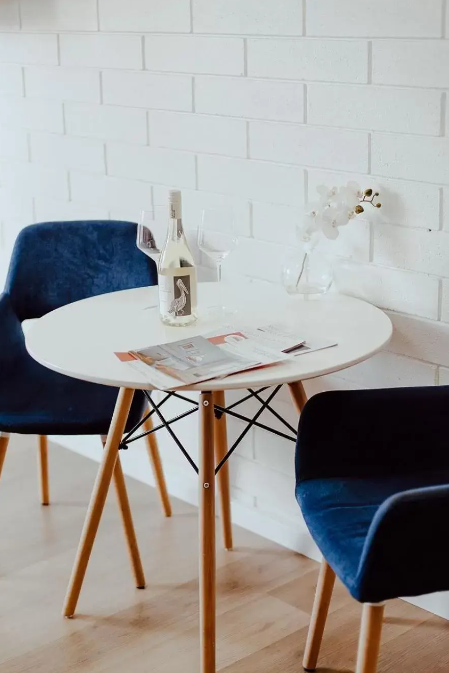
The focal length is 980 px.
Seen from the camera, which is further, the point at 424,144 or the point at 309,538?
the point at 309,538

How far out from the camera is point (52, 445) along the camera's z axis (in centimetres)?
332

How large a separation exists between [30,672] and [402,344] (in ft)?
3.61

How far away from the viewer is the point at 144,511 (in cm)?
284

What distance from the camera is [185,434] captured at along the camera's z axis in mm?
2886

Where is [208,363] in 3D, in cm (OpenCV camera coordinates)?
(-3, 5, 189)

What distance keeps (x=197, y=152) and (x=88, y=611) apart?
1.21 meters

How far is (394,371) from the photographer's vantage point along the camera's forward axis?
2.31m

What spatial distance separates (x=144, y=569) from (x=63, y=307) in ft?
2.35

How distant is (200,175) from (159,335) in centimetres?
70

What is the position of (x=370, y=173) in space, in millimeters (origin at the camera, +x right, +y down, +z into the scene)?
(331, -370, 2230)

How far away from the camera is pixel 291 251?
2459mm

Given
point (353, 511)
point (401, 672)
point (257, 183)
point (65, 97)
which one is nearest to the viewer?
point (353, 511)

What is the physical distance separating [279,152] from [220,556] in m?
1.05

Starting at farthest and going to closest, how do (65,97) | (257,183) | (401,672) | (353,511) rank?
1. (65,97)
2. (257,183)
3. (401,672)
4. (353,511)

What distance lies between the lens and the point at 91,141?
2.95 m

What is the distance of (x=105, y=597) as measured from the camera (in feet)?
7.87

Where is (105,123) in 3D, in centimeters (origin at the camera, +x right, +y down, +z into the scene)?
(-35, -63, 288)

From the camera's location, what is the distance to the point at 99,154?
2934 millimetres

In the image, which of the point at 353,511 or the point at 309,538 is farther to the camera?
the point at 309,538

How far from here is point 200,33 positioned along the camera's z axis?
2.53 metres

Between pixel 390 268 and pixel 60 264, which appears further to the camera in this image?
pixel 60 264

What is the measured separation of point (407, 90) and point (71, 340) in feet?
2.93
